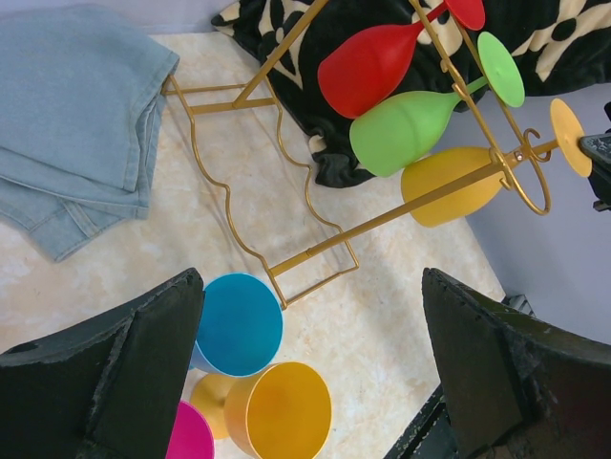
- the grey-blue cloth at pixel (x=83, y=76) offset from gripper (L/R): 26.7 centimetres left
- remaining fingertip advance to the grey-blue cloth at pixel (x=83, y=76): 32.7 centimetres
